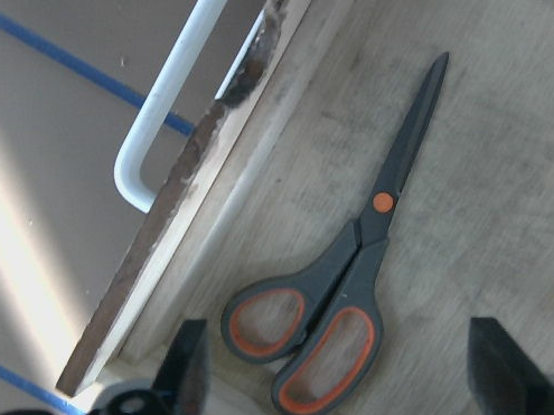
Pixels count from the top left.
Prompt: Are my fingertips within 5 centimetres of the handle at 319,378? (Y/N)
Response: N

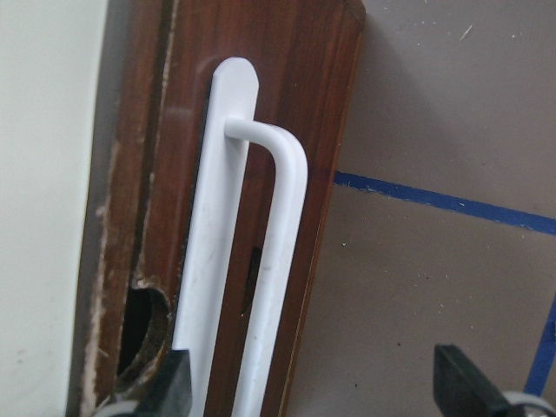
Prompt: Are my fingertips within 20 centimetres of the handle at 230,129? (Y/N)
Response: Y

